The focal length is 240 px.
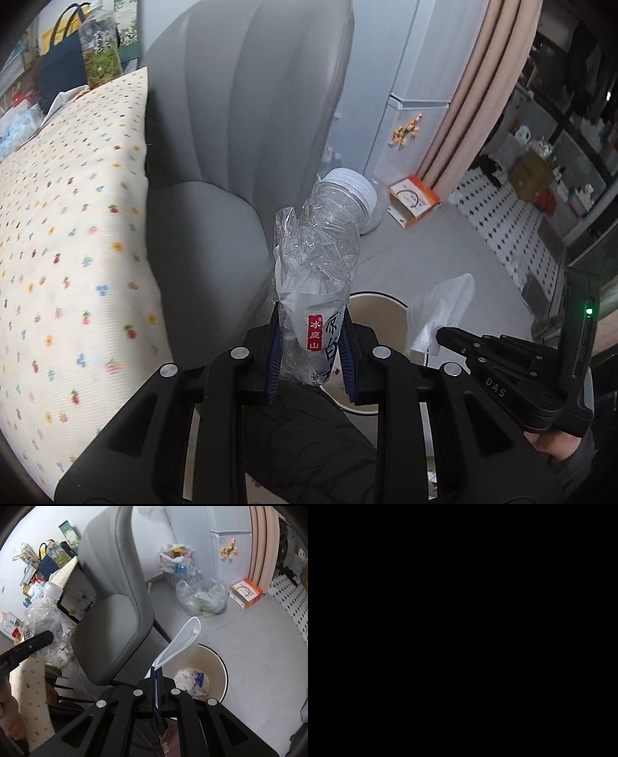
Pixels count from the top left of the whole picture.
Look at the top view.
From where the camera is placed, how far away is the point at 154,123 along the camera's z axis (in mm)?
394

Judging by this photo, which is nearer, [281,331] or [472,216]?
[281,331]

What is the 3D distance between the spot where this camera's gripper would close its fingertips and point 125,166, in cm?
19.0

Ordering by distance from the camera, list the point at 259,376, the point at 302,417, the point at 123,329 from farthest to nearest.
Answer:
the point at 302,417 → the point at 123,329 → the point at 259,376

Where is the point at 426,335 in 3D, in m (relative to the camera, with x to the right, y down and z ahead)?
(0.119, 0.088, 0.208)

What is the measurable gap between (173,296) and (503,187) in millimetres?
2442

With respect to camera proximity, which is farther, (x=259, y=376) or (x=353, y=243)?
(x=353, y=243)

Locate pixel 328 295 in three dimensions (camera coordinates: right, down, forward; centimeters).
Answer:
(0.8, 1.9, 9.2)

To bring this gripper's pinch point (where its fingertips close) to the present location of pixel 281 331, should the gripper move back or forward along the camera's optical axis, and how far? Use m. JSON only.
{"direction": "back", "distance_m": 0.033}

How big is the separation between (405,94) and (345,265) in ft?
2.603

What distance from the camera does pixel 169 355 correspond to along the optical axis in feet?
0.391

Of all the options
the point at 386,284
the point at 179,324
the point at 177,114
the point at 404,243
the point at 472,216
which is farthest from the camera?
the point at 472,216

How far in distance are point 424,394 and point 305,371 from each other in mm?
56

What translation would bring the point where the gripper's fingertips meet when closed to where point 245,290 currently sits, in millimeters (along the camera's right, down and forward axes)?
(-113, 40, 275)

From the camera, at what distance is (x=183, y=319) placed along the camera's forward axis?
361 millimetres

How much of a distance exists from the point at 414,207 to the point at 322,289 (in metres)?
1.100

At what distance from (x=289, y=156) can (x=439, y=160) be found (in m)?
1.058

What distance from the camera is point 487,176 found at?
63.27 inches

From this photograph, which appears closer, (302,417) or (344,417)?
(302,417)

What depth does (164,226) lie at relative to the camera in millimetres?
448

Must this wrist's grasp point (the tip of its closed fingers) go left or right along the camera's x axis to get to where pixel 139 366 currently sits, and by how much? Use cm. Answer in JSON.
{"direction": "left", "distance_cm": 8.3}

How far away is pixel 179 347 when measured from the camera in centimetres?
33.6

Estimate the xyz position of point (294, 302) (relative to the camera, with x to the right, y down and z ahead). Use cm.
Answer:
(-0.5, 2.1, 9.1)

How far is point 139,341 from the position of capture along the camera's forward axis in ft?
0.307

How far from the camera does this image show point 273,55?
0.281 metres

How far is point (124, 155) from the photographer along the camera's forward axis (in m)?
0.156

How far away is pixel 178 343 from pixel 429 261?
1061 mm
